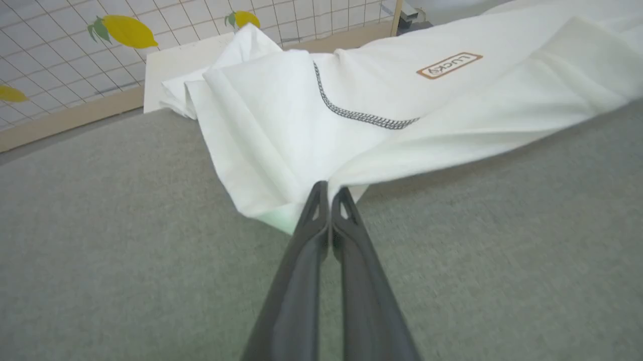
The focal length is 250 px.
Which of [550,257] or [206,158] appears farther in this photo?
[206,158]

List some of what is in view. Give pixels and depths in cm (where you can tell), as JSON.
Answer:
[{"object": "garment", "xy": [281, 126]}, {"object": "grey bench", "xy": [126, 250], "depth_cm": 14.8}]

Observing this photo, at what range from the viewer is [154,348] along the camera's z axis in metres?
0.121

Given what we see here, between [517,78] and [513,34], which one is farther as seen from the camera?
[513,34]

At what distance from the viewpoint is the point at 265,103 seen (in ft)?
0.567

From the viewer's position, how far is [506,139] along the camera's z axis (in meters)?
0.140

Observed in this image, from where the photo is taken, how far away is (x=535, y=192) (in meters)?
0.145

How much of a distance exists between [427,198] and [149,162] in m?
0.196

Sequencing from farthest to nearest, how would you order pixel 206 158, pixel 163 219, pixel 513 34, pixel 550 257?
1. pixel 513 34
2. pixel 206 158
3. pixel 163 219
4. pixel 550 257

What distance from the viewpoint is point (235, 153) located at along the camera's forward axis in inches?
6.75

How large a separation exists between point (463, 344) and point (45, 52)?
0.852 meters

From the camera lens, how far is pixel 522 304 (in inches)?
4.61

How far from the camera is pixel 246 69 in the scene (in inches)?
7.47

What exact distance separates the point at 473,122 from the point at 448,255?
75 millimetres

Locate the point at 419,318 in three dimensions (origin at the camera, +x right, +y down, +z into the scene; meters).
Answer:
(0.048, 0.071, 0.118)

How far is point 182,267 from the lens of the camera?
0.140 metres

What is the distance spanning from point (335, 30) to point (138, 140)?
667 millimetres

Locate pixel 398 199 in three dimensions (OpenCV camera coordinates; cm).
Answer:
(4.7, 1.7, 14.9)
